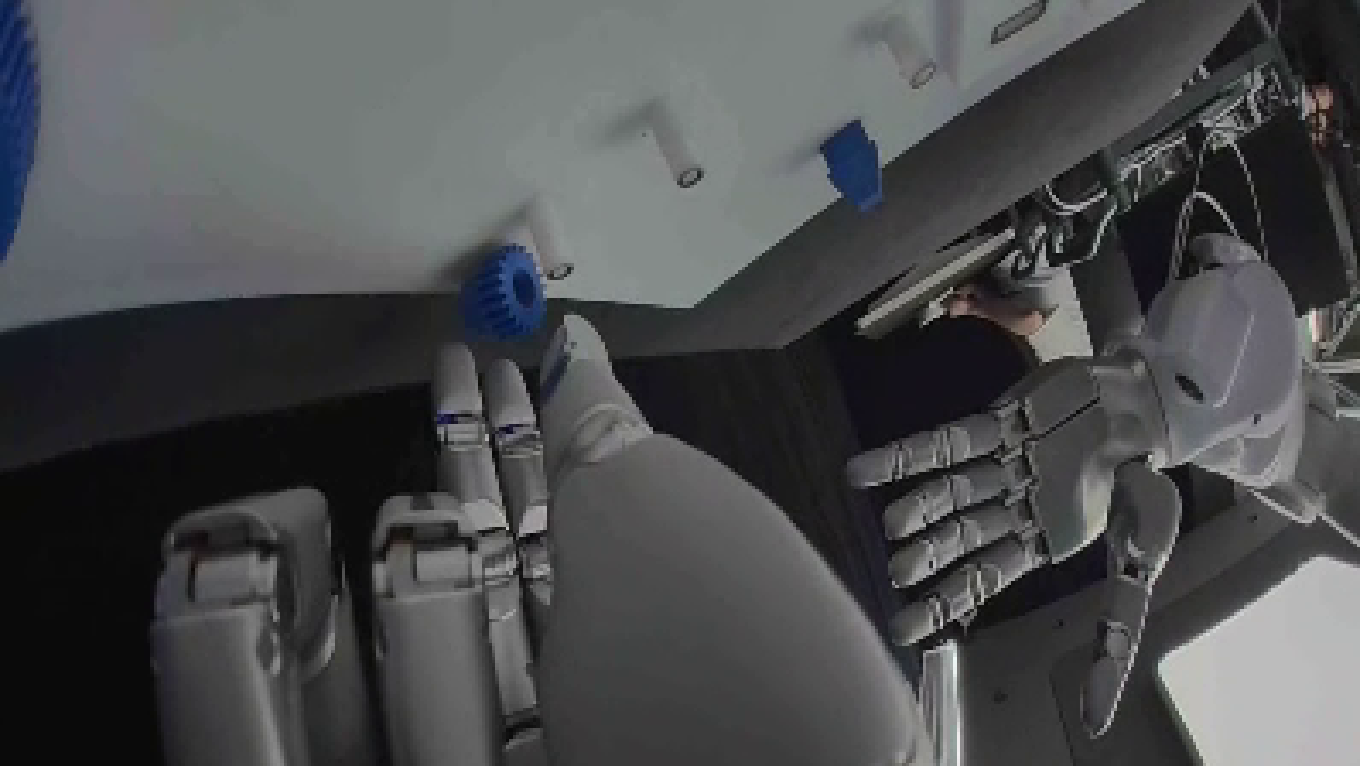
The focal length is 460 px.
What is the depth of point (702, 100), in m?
0.11
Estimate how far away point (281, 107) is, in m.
0.06
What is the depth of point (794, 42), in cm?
10.1
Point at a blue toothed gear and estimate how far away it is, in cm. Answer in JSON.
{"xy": [504, 299], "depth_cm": 12.7}
